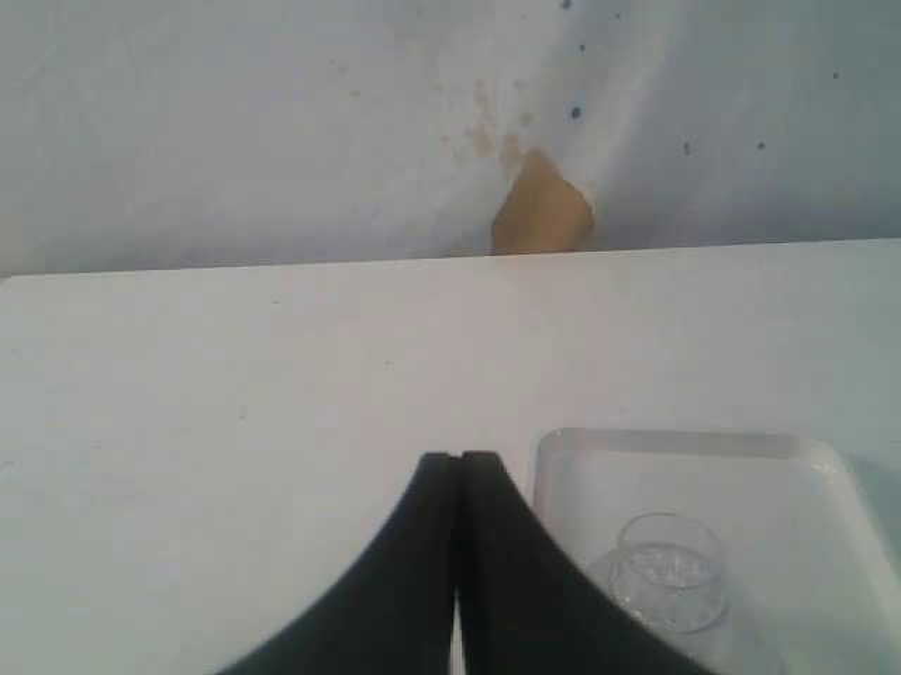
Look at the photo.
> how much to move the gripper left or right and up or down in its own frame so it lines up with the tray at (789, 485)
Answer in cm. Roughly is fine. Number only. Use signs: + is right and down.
+19, +16
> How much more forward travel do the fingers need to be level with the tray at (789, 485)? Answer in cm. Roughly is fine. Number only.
23
